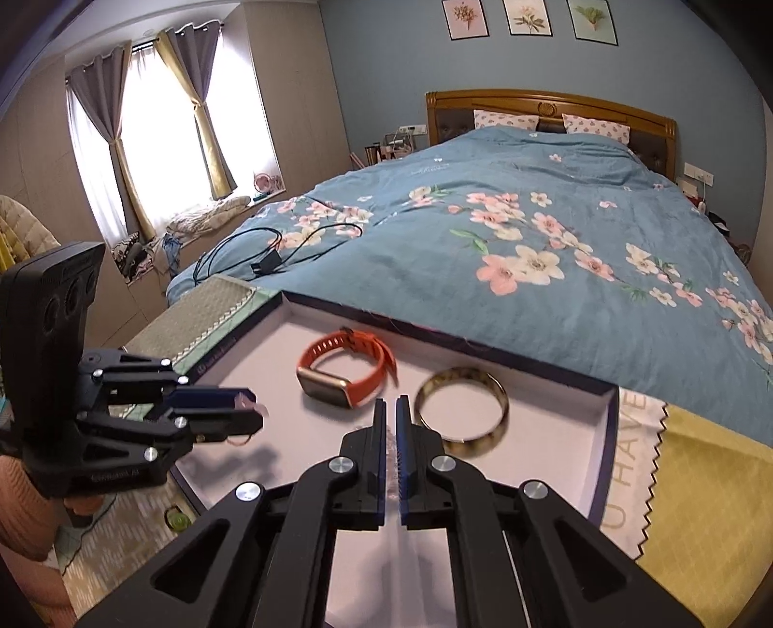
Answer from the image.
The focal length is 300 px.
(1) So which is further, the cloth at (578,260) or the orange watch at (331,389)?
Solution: The cloth.
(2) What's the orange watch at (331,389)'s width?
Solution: 6.7 cm.
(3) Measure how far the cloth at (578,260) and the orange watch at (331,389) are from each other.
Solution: 45.9 cm.
